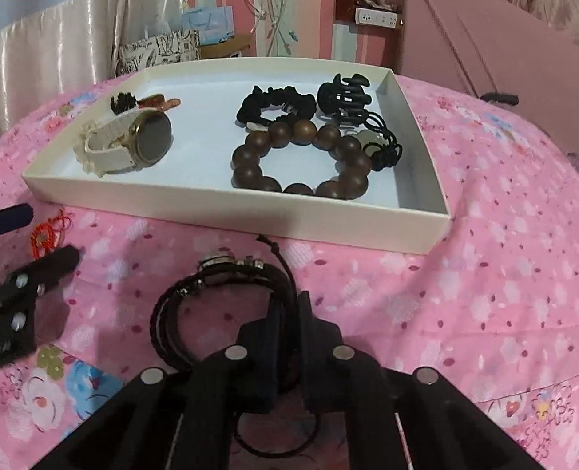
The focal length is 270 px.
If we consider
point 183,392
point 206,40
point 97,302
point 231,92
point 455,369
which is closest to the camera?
point 183,392

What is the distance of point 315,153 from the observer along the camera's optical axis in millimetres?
200

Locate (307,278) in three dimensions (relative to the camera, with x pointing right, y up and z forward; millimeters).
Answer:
(9, -22, 136)

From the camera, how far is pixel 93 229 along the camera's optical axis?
0.155m

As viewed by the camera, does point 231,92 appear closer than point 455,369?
No

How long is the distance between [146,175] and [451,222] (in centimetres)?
22.0

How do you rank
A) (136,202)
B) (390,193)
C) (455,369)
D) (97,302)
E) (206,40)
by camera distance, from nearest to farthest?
(455,369)
(97,302)
(136,202)
(390,193)
(206,40)

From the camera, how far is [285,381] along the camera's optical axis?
10.0 centimetres

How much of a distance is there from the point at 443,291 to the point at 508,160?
18.3 cm

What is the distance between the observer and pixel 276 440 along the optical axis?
0.084m

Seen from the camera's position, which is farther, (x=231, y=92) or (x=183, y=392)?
(x=231, y=92)

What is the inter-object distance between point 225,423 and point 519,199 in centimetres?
24.7

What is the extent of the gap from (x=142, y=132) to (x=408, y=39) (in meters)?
0.857

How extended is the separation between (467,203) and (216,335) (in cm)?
17.5

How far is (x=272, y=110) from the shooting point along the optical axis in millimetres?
243

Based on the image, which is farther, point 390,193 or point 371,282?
point 390,193

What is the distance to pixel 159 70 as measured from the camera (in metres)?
0.296

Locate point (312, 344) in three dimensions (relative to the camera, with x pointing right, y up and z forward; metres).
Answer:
(0.008, -0.036, 0.084)

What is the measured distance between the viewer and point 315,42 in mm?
814

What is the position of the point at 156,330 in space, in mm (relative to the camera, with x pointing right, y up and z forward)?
(-60, -44, 109)

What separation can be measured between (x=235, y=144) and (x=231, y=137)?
11 mm

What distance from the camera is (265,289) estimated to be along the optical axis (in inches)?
5.20

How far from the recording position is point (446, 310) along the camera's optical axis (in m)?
0.118
